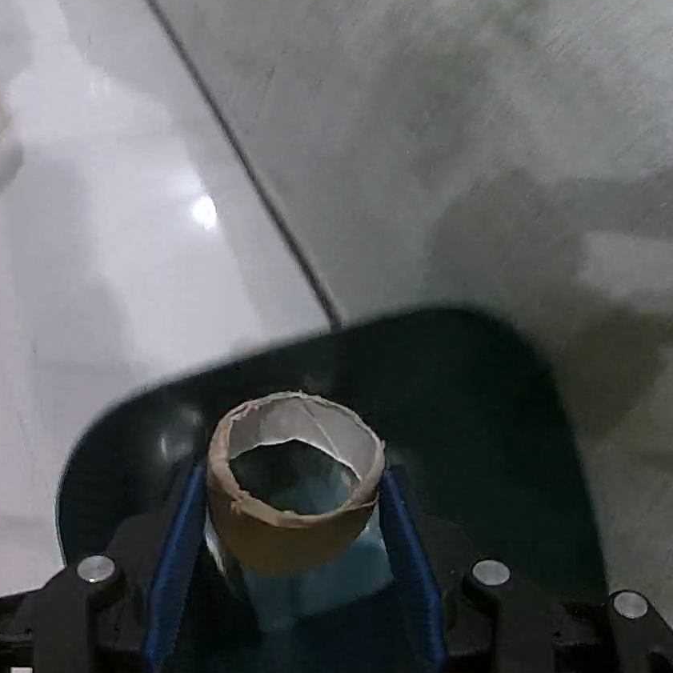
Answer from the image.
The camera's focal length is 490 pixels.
the cardboard tape roll at pixel (279, 542), width
[cm] Round it. Just the number.
4
What depth does the camera see the cardboard tape roll at pixel (279, 542) at? [cm] Round it. Just the number.
10
